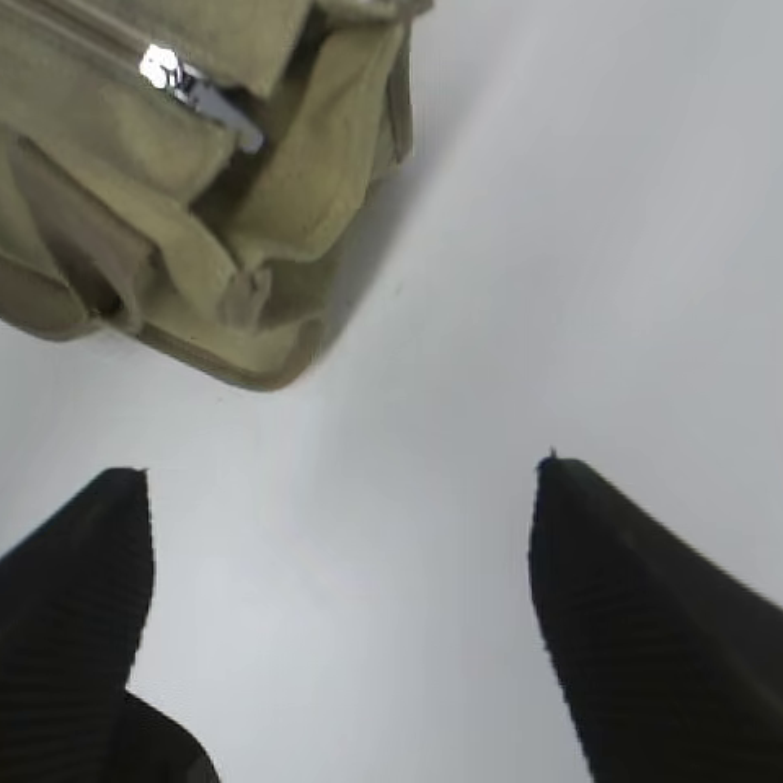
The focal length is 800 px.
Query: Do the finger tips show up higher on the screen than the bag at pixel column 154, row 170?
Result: Nope.
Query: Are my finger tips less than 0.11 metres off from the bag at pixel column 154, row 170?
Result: nope
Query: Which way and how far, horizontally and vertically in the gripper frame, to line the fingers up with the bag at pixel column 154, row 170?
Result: Go 0.051 metres left and 0.028 metres up.
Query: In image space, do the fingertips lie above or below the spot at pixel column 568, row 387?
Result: In the 2D image, the fingertips are below the spot at pixel column 568, row 387.
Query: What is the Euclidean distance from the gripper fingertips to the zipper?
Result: Around 0.176 metres to the zipper.
